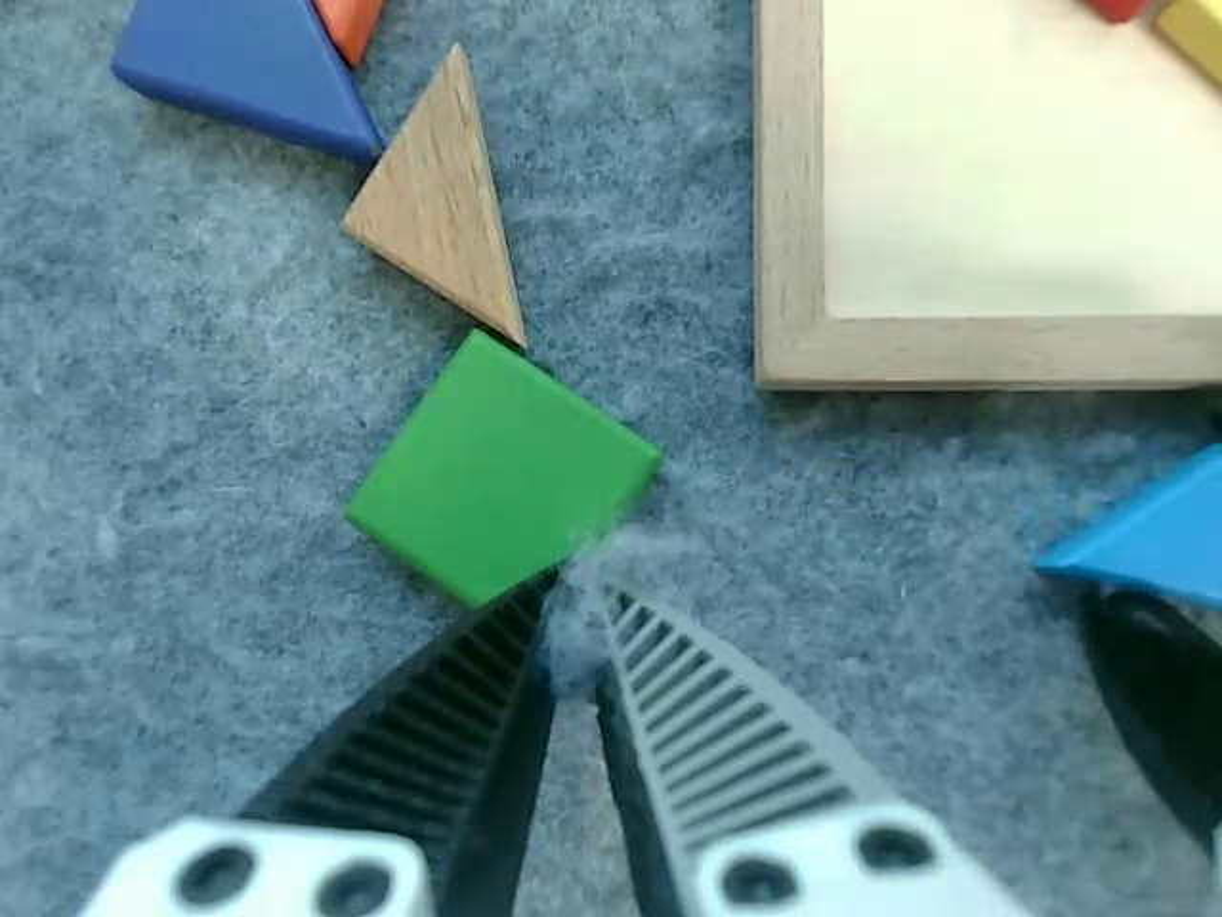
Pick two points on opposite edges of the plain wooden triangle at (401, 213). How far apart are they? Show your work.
Actual size ≈ 2.4 cm
Opposite edges: (345, 226), (496, 194)
Size in pixels = √((496 - 345)² + (226 - 194)²) = 154 px
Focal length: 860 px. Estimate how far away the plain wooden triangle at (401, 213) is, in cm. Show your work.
Distance from the camera = focal length × actual size / size in pixels = 860 × 2.4 / 154 = 13.4 cm
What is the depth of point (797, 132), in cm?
13.1
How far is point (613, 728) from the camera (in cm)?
9.8
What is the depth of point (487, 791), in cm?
8.8
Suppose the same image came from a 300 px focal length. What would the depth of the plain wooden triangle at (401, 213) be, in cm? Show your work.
Distance from the camera = focal length × actual size / size in pixels = 300 × 2.4 / 154 = 4.7 cm
